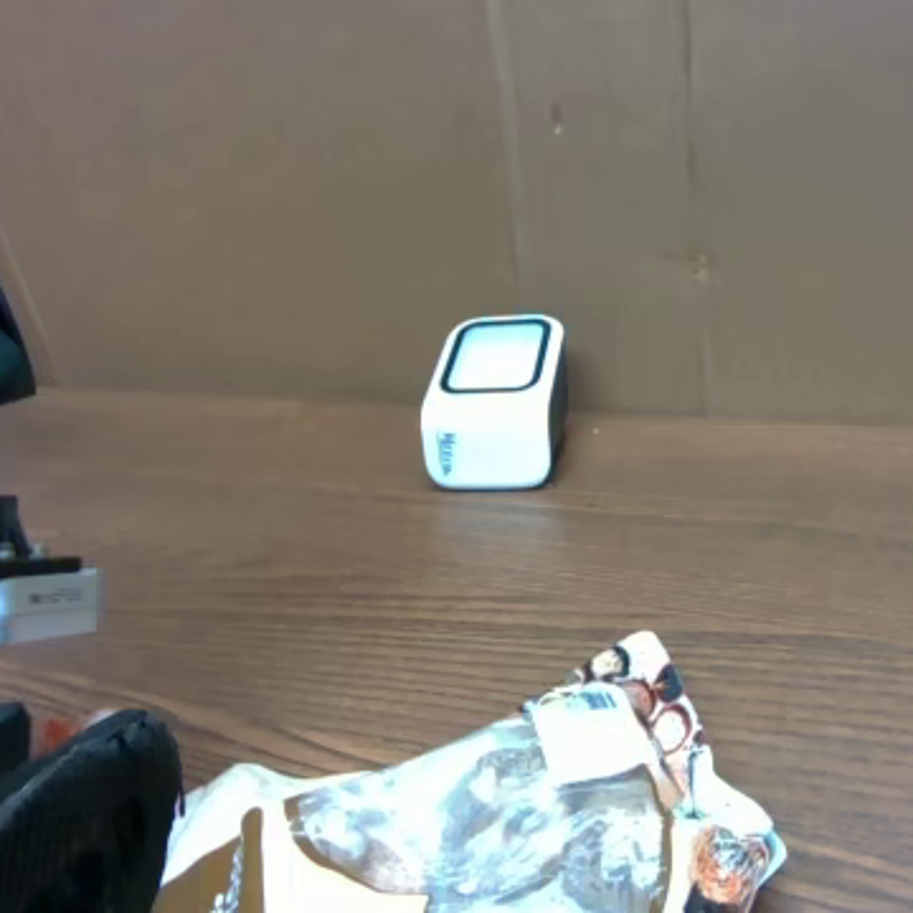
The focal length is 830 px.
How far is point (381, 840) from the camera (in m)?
0.281
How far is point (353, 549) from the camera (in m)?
0.515
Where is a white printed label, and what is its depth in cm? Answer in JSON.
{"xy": [592, 734], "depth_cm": 30.9}
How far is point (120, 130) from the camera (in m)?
0.765
